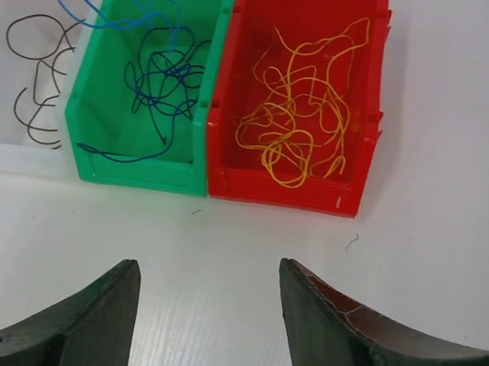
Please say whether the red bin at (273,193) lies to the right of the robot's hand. Yes.
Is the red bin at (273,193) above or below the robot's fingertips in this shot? Above.
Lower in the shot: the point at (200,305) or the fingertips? The point at (200,305).
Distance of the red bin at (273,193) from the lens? Roughly 31.4 cm.
